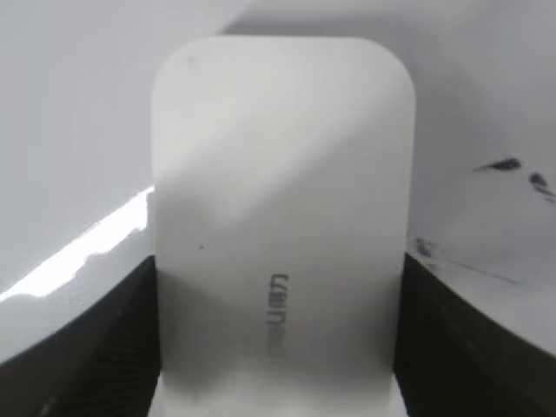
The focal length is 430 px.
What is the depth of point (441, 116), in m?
0.137
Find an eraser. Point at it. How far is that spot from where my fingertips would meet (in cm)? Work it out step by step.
Where the fingertips would meet: pixel (275, 281), depth: about 12.1 cm
Eraser: pixel (281, 225), depth: about 10.2 cm
Ahead = object depth - fingertip depth = 10.2 - 12.1 = -1.9 cm
Right of the fingertips: about 0.2 cm
Down from the fingertips: about -1.8 cm
Distance = sqrt(ahead^2 + right^2 + down^2) = sqrt((-1.9)^2 + 0.2^2 + (-1.8)^2) = 2.6 cm
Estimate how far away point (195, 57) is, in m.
0.098
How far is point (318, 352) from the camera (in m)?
0.106
